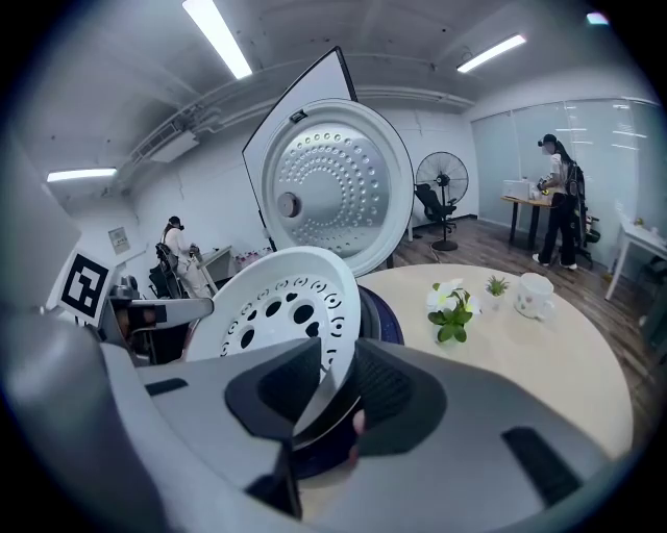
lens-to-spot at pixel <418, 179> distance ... 214.7 centimeters.
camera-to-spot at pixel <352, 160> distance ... 17.9 centimeters.
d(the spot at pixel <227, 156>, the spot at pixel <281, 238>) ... 339.3 centimeters.
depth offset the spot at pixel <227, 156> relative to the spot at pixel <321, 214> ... 199.6 centimeters.
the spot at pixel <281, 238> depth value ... 29.0 centimeters.
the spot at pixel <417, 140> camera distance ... 252.7 centimeters.
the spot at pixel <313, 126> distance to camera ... 17.9 centimeters.
